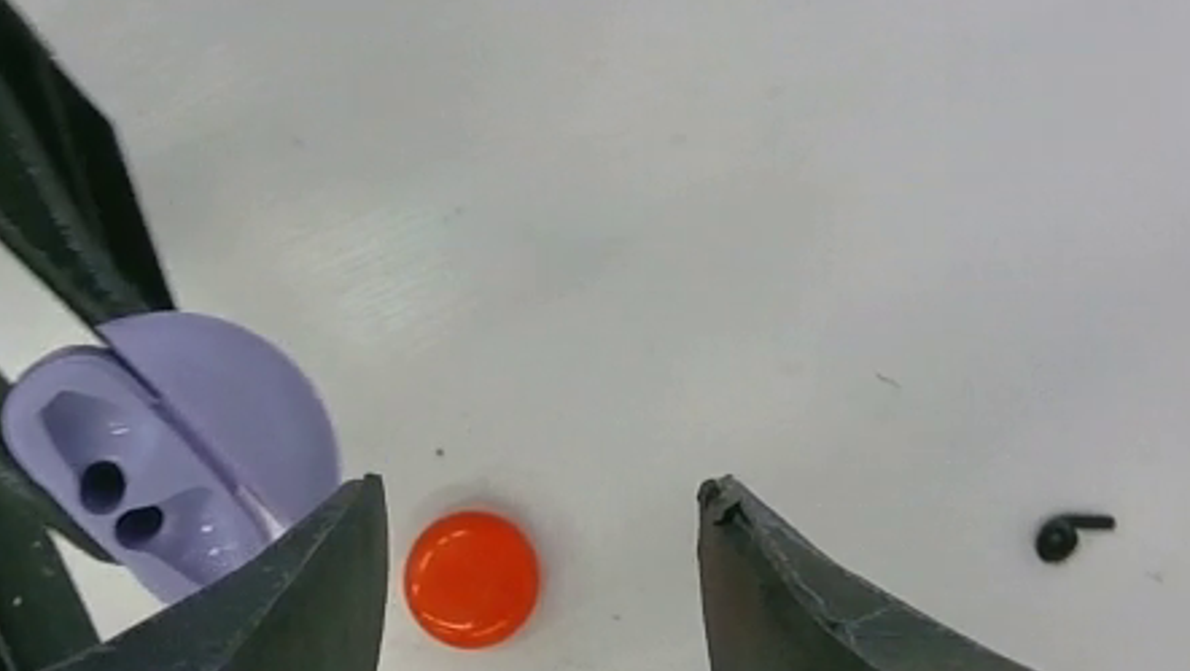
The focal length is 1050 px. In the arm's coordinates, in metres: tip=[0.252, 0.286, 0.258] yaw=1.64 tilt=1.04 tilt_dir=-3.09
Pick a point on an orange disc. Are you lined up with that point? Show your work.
Orange disc: pixel (469, 580)
Spot straight below the gripper: (527, 527)
Offset right in the image ≈ -0.020 m
Offset up in the image ≈ -0.020 m
Image right, in the arm's axes = (cos(yaw), sin(yaw)) = (cos(1.64), sin(1.64)) = (-0.069, 0.998)
Image up, in the arm's axes = (-sin(yaw), cos(yaw)) = (-0.998, -0.069)
Move = offset right · image right + offset up · image up = -0.020 · (-0.069, 0.998) + (-0.020) · (-0.998, -0.069) = (0.021, -0.019) m
Goal = tip + move = (0.252, 0.286) + (0.021, -0.019) = (0.273, 0.267) m
Distance to move = √(0.021² + (-0.019)²) = 0.028 m
Lined up (within 0.02 m)? 0.028 ≥ 0.02, so no
